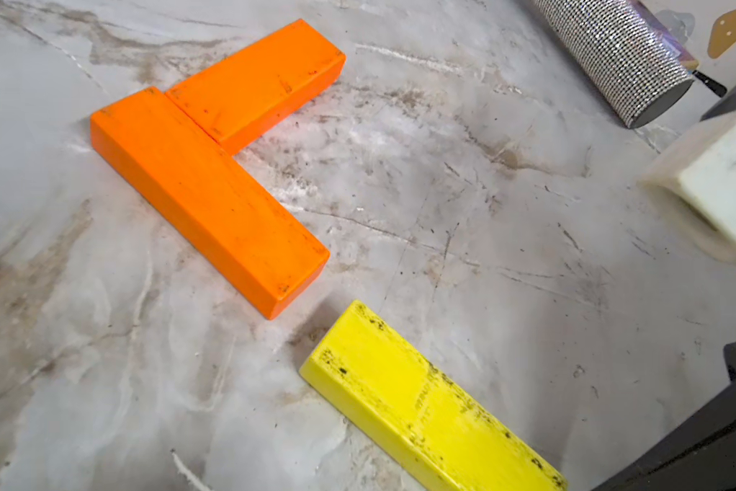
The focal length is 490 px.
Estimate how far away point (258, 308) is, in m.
0.165
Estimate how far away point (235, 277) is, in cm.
16.2
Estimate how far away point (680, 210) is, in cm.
12.1
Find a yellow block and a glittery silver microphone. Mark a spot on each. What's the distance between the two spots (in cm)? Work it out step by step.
Yellow block: pixel (480, 470), depth ~ 14.9 cm
Glittery silver microphone: pixel (620, 50), depth ~ 30.1 cm
Difference in the image plane ~ 23.7 cm
Depth difference = 30.1 - 14.9 = 15.2 cm
Total distance = sqrt(difference in the image plane**2 + depth difference**2) = sqrt(23.7**2 + 15.2**2) = 28.2 cm
